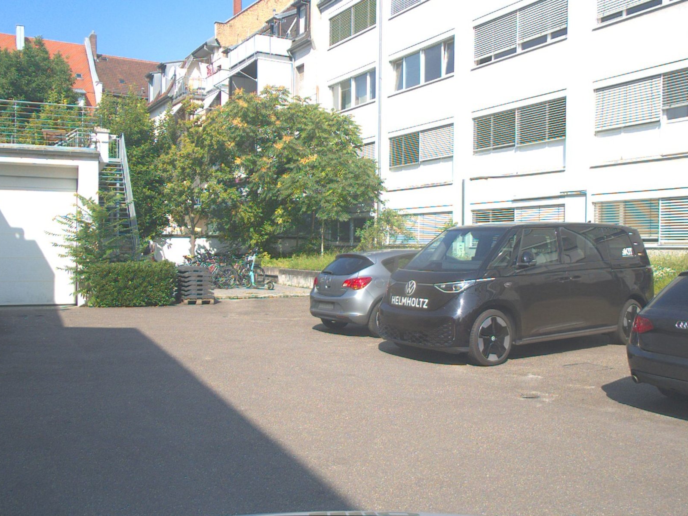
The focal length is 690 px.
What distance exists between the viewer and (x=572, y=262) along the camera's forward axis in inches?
406

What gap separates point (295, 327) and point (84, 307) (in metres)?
7.09

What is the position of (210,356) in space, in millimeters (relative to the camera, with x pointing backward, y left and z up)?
(-9629, 1856, -1311)

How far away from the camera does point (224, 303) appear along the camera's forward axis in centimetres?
1892

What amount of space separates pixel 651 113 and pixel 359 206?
14652 millimetres

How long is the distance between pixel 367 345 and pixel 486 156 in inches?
575

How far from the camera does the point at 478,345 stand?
361 inches

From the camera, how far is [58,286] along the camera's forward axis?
1909 centimetres

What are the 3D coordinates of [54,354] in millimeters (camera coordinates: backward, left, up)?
(-9436, 3973, -1261)

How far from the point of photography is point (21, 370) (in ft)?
26.8

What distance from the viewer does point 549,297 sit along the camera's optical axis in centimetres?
991

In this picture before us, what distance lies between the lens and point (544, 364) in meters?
9.43

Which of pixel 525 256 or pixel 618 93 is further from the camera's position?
pixel 618 93

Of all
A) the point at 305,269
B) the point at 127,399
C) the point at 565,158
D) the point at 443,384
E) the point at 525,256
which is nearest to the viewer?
the point at 127,399

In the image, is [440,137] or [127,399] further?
[440,137]

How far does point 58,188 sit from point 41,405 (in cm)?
1392

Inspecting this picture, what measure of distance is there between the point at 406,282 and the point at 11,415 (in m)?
5.53

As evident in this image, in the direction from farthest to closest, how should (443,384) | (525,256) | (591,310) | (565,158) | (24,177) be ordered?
(565,158) > (24,177) > (591,310) > (525,256) > (443,384)

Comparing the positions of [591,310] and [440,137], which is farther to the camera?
[440,137]

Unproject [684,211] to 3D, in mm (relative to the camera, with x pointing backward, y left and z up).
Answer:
(-17782, -8615, 1124)

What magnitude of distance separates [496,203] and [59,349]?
1672 cm

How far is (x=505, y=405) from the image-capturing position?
714 cm

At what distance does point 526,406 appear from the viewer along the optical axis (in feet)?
23.4
